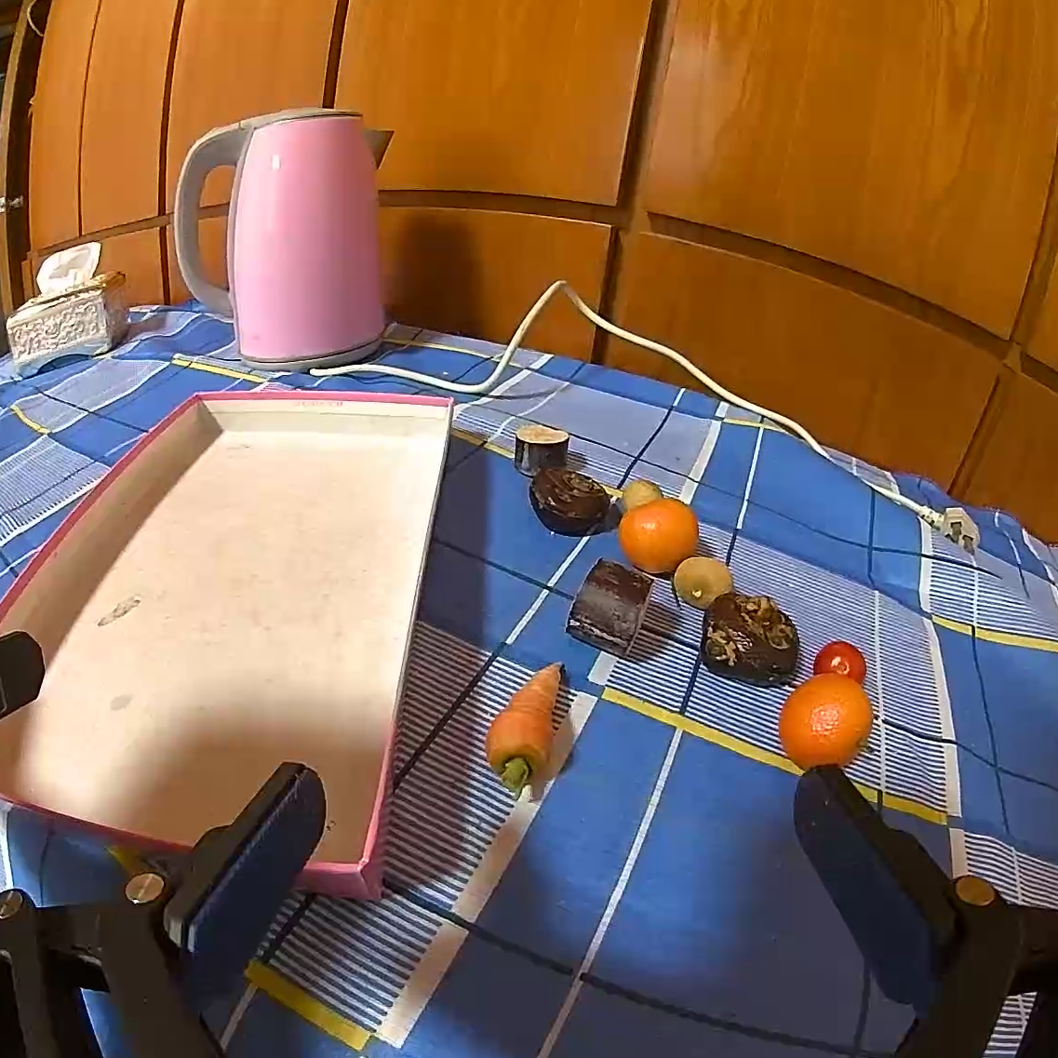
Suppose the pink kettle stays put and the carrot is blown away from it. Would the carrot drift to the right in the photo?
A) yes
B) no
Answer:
A
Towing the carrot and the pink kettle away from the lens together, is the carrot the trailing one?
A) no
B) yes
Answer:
B
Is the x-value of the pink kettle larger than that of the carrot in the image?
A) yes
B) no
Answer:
B
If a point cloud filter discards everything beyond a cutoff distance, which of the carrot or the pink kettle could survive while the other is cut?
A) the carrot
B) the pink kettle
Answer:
A
